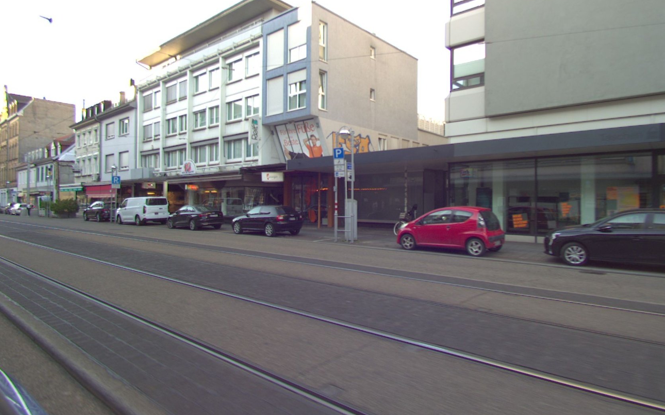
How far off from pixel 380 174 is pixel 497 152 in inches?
353

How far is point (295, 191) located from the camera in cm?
2688

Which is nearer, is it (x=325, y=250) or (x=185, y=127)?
(x=325, y=250)

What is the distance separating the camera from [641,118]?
12.8m

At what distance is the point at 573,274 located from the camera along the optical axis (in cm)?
895

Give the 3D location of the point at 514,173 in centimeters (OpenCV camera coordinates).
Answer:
(851, -154, 1861)

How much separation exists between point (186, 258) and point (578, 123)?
534 inches

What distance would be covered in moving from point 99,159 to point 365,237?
3692 cm

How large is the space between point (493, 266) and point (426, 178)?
1144 centimetres

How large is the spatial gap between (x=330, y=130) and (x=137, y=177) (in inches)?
846

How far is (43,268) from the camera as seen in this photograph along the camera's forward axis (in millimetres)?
8600

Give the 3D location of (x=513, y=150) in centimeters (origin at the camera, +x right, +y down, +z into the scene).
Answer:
(618, -191, 1354)

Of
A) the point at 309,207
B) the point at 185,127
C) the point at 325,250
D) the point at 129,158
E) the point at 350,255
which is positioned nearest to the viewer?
the point at 350,255

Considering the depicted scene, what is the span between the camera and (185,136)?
105ft

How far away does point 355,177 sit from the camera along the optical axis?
1588 cm

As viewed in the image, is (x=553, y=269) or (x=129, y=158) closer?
(x=553, y=269)

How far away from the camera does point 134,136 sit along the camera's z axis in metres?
37.4

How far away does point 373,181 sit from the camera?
892 inches

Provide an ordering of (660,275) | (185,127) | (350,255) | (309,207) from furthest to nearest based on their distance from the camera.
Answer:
(185,127)
(309,207)
(350,255)
(660,275)

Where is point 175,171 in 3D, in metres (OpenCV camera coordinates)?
(-12.56, -2.82, 31.76)

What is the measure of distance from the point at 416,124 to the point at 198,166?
17306 millimetres

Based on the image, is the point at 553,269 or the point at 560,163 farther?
the point at 560,163

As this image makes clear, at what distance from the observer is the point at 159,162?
3411 centimetres
